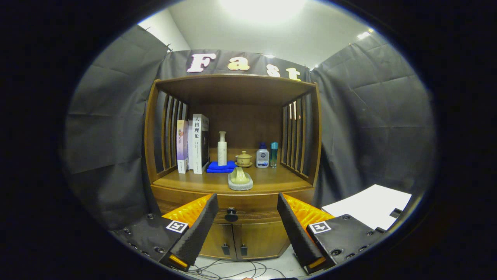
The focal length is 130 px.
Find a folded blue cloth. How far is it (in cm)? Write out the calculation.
Position in the image: (220, 167)
Endpoints: (208, 166), (237, 166)
Size in the image = 237 - 208 = 29 px
True size ≈ 12.1 cm
Distance = focal length × true size / size in the image = 130 × 12.1 / 29 = 54.2 cm
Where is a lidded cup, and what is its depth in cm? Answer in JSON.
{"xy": [244, 158], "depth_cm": 58.8}
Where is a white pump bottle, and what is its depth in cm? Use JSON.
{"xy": [222, 148], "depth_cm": 56.9}
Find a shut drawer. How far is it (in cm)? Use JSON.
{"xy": [248, 208], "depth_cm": 33.1}
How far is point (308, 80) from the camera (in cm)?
115.1
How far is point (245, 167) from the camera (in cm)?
59.6
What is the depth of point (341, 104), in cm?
86.5
